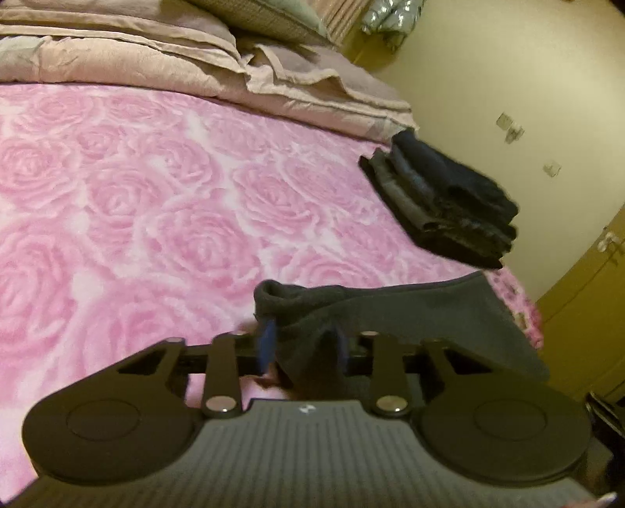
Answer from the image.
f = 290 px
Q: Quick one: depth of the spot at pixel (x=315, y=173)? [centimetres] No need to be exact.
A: about 47 cm
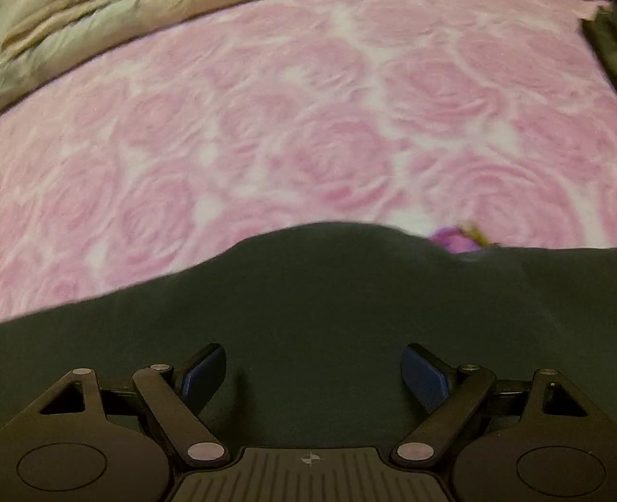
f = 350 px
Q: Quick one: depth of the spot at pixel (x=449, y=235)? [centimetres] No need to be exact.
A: about 23 cm
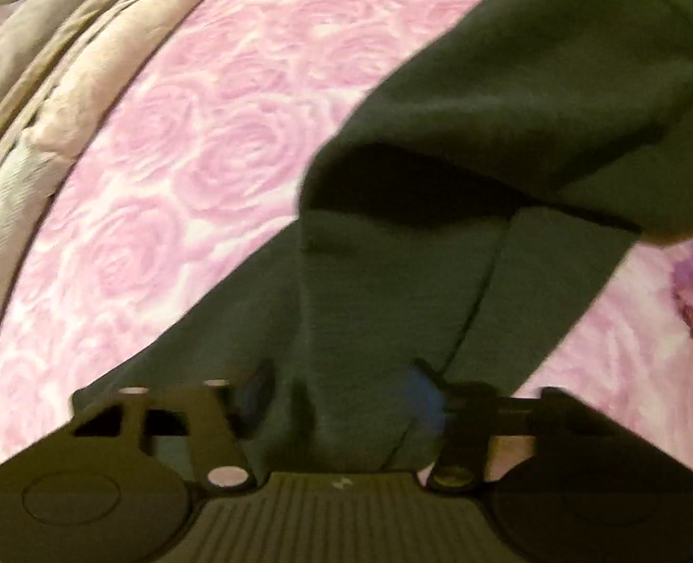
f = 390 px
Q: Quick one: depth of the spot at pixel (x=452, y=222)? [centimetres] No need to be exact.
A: about 17 cm
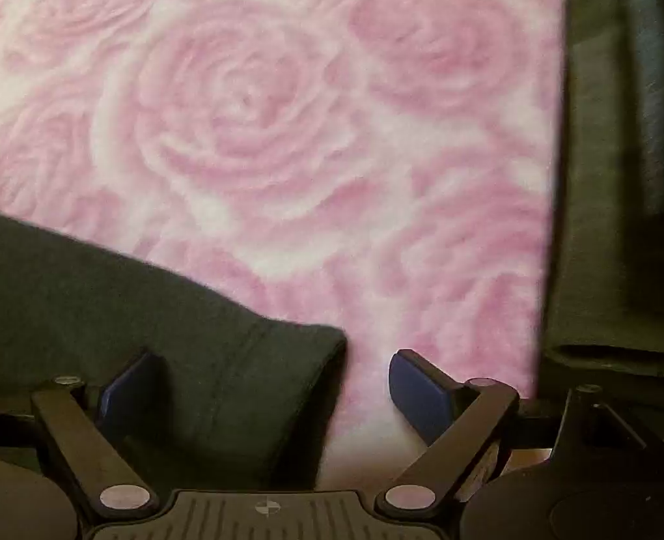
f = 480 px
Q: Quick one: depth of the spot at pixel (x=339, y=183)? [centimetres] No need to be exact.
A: about 19 cm
